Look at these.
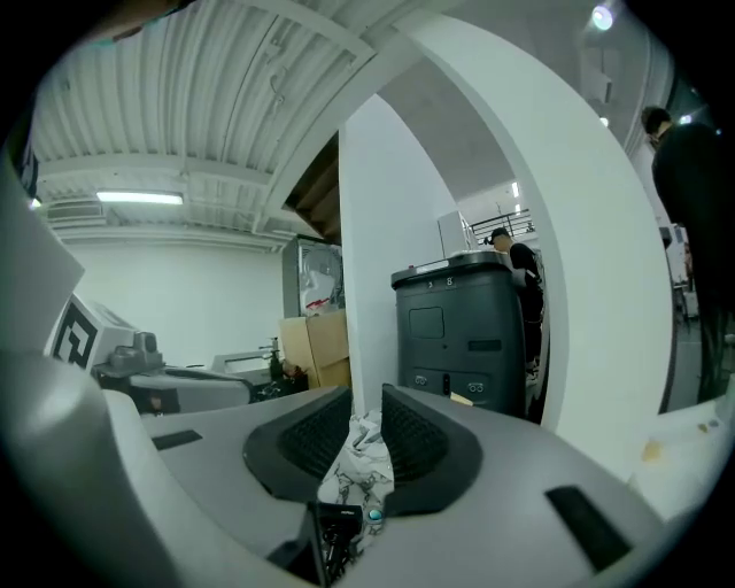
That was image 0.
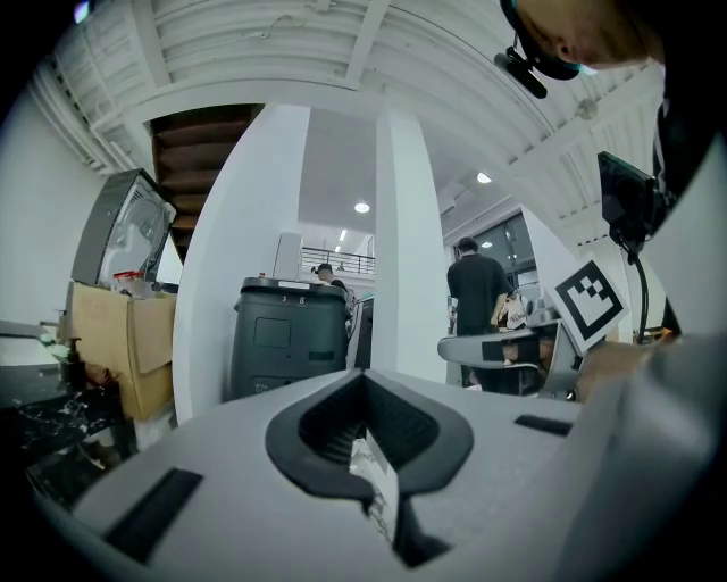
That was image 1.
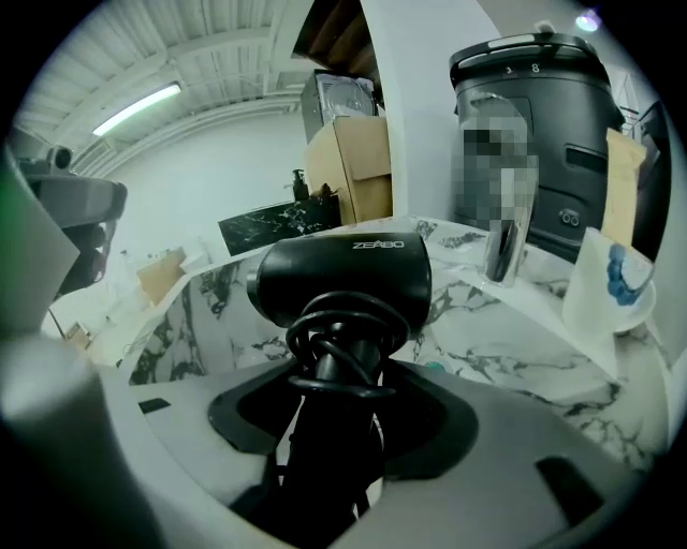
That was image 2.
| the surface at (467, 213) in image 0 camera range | 5.2 m. |
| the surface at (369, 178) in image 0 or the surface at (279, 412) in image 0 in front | The surface at (279, 412) in image 0. |
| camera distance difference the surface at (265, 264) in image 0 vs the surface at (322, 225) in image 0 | 0.6 m. |
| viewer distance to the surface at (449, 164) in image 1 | 3.7 m. |
